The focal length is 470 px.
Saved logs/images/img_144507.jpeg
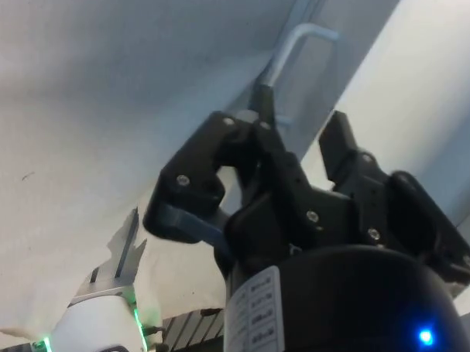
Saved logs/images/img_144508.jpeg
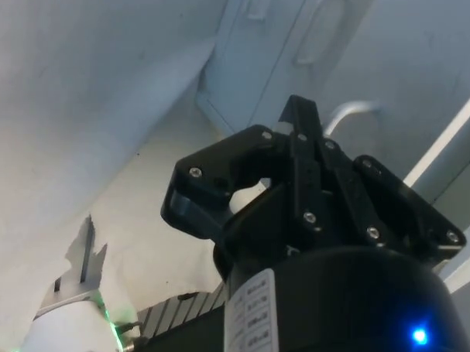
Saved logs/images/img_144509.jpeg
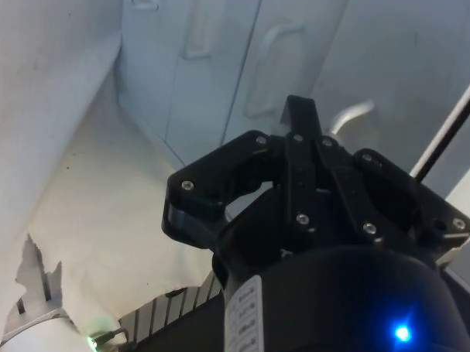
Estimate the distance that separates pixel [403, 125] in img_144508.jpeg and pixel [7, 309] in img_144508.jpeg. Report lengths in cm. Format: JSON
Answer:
{"estimate_cm": 57.9}
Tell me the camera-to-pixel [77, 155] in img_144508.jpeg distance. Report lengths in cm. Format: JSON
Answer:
{"estimate_cm": 53.4}
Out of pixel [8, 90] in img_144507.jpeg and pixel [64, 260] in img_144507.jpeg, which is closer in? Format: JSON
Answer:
{"estimate": "pixel [8, 90] in img_144507.jpeg"}
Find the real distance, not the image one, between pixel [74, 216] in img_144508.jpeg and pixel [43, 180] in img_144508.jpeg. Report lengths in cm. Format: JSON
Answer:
{"estimate_cm": 8.0}
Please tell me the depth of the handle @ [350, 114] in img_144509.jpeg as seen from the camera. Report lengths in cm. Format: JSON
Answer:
{"estimate_cm": 26.4}
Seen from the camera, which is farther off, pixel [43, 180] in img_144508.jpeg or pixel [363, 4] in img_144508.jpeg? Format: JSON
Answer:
{"estimate": "pixel [43, 180] in img_144508.jpeg"}
